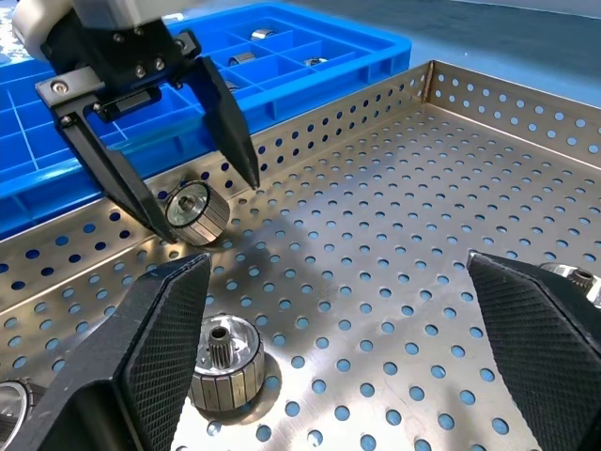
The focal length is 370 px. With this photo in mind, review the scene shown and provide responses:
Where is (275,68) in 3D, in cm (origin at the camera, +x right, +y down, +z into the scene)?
(-1.9, -16.4, 38.0)

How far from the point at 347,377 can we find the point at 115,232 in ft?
0.53

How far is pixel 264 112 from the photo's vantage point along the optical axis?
26.8 cm

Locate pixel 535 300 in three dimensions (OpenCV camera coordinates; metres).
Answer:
(0.048, 0.015, 0.073)

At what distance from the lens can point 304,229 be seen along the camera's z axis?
24.3 cm

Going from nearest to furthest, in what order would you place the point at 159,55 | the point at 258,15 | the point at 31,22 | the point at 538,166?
the point at 31,22 → the point at 159,55 → the point at 538,166 → the point at 258,15

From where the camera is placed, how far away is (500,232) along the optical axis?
0.753 feet

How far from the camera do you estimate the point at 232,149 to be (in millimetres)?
225

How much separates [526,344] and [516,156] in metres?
0.26

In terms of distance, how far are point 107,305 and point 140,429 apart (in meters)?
0.17

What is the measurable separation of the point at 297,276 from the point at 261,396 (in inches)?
2.74

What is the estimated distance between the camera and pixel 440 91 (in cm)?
35.0

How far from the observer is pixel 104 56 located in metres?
0.17

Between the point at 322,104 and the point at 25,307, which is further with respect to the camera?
the point at 322,104

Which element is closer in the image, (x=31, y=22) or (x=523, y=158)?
(x=31, y=22)

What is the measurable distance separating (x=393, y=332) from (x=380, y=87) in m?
0.22

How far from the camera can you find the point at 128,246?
23.7cm

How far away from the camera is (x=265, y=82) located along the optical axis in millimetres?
325

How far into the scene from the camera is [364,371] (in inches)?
6.72

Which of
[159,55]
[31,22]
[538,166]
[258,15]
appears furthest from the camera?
[258,15]

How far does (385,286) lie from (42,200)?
198 mm

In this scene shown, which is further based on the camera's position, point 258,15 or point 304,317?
point 258,15

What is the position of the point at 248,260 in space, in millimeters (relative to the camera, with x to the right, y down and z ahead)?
(-28, 21, 226)
